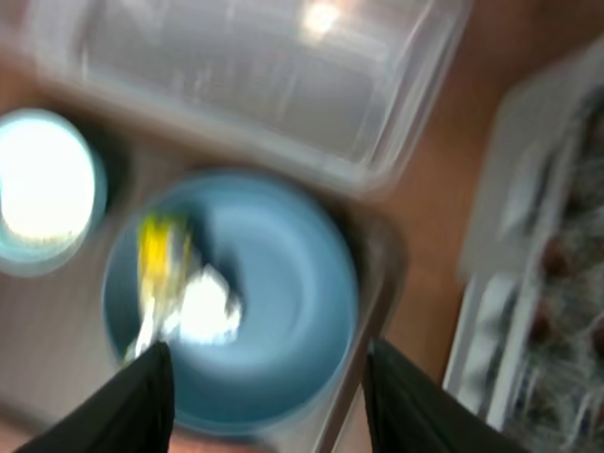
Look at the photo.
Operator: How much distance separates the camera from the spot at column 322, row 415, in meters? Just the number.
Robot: 0.363
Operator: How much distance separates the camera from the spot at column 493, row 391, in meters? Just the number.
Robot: 0.265
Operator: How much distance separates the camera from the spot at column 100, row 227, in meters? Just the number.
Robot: 0.366
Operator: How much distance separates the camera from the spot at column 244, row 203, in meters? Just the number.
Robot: 0.344
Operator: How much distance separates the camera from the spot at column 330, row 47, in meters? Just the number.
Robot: 0.369
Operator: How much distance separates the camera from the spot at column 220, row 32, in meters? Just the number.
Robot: 0.370
